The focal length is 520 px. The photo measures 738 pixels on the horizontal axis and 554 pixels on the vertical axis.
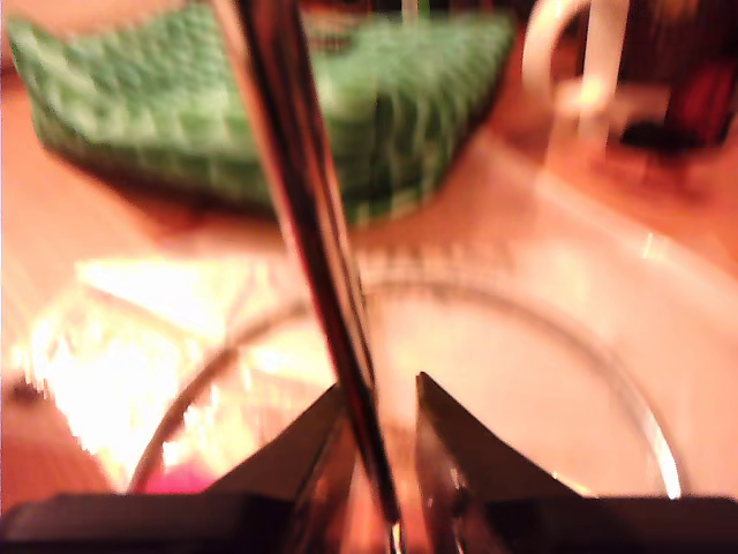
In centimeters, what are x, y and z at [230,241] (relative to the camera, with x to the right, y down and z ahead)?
(-5.7, -1.5, 20.4)

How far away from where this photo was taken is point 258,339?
167mm

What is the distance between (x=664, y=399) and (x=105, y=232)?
210 mm

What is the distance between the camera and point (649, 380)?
0.465 feet

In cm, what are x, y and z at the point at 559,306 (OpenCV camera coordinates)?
(5.7, 0.8, 16.3)

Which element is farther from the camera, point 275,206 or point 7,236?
point 7,236

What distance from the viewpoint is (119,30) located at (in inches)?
11.28

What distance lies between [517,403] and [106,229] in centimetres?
17.7

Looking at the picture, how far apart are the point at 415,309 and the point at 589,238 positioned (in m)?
0.07

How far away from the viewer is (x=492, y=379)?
5.80 inches

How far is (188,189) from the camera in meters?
0.22

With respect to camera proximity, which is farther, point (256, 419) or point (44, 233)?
point (44, 233)

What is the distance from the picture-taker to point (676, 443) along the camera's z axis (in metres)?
0.13

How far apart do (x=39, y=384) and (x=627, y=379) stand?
0.17 m

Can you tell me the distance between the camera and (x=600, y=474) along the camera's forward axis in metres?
0.13

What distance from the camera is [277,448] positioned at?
92mm

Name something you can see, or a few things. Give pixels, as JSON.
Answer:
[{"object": "rod", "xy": [313, 207]}]
